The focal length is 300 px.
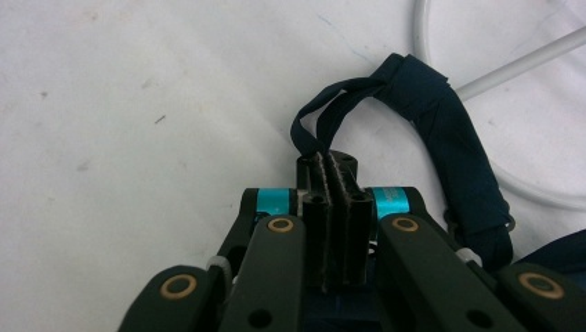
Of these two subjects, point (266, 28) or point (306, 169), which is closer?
point (306, 169)

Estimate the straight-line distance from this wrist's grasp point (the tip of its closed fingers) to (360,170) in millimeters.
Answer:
19

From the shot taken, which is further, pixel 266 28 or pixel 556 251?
pixel 266 28

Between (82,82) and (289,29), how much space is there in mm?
83

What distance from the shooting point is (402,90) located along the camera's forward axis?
0.109 meters

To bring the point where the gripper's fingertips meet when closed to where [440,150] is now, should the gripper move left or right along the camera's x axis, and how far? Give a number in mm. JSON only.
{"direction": "right", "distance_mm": 48}

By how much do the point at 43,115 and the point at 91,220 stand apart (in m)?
0.044

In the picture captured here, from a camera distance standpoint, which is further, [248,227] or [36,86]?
[36,86]

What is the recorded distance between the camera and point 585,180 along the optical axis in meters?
0.122

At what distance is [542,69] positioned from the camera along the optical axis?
0.127 meters

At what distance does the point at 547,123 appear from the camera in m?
0.124

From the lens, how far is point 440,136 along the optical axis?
0.113 metres

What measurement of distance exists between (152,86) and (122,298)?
3.11 inches

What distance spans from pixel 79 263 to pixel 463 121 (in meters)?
0.147

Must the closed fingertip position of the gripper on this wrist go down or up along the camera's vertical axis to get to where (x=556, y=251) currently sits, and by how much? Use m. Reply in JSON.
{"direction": "down", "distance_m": 0.019}

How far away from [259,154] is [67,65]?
82 millimetres

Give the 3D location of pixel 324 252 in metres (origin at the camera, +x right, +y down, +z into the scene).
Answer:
(0.008, 0.023, 0.080)

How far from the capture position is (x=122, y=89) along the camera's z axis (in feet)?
0.379

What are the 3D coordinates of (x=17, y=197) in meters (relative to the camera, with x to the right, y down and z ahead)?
(-0.100, 0.011, 0.109)

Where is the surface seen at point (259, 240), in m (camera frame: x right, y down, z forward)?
(-0.007, 0.016, 0.065)

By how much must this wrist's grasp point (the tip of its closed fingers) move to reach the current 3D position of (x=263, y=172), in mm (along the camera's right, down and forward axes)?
(-20, -4, 2)

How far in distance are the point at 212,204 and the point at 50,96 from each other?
0.074 m

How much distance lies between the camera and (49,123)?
0.112m

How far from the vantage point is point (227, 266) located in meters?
0.067

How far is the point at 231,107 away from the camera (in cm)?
11.7
